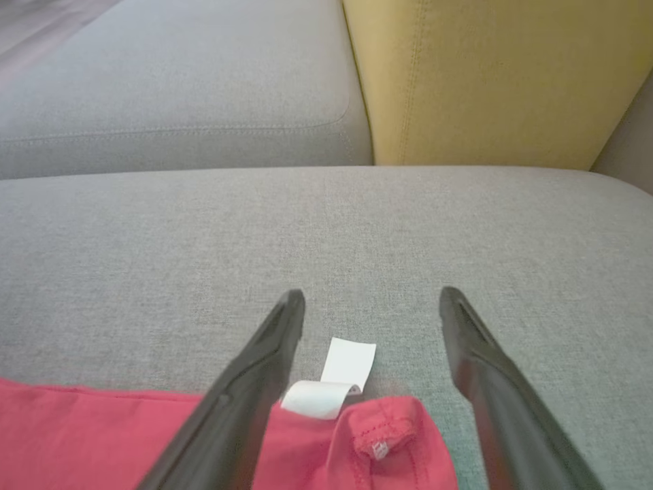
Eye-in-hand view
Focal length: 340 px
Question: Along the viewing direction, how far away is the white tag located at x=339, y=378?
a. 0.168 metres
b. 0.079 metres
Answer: a.

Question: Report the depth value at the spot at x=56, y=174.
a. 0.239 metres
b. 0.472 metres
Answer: b.

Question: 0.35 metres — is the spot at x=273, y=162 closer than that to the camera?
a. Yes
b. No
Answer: b.

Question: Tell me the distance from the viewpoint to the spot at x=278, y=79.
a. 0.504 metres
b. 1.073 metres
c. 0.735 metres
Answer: a.

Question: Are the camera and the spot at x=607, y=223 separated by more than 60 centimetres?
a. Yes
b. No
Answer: b.

